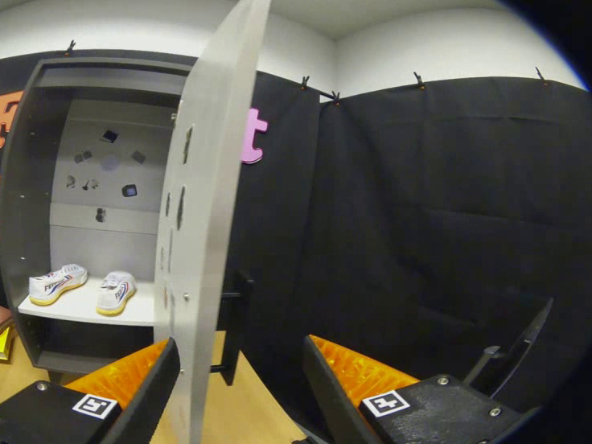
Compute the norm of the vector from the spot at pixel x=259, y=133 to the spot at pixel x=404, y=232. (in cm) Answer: 72 cm
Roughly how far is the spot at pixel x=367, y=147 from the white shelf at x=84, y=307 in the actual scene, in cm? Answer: 109 cm
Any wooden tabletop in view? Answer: yes
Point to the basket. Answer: not in this picture
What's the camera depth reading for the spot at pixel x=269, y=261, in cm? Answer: 113 cm
